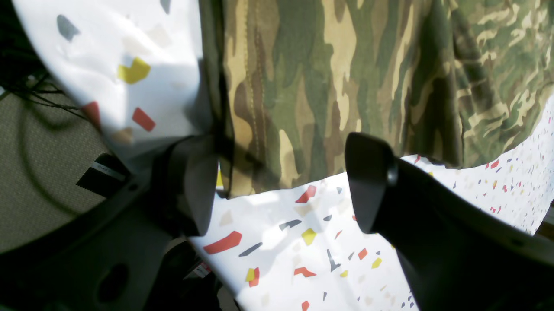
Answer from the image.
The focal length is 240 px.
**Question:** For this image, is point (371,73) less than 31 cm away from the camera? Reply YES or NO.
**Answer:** YES

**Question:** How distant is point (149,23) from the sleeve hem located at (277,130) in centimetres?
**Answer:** 7.6 cm

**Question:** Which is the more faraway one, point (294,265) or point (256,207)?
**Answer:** Point (294,265)

